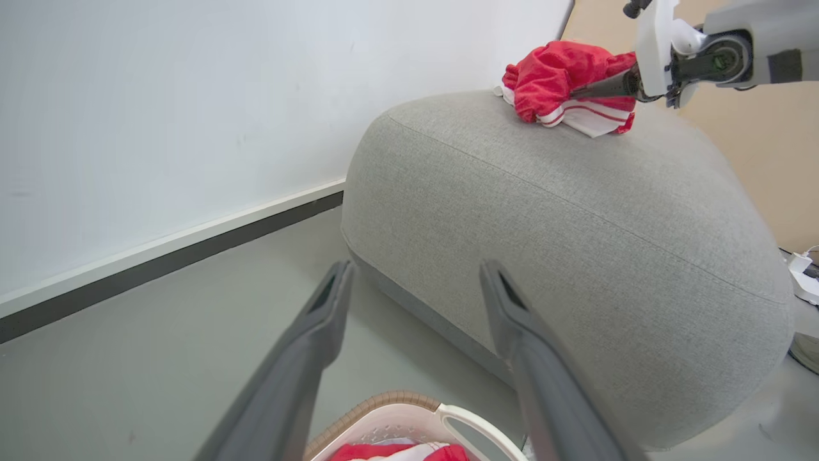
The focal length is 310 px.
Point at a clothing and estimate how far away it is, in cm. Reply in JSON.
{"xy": [564, 64], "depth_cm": 39.8}
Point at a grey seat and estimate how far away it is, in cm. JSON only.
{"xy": [615, 218], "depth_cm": 31.1}
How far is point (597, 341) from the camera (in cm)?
32.5
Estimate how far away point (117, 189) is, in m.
0.411
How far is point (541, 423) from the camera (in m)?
0.065
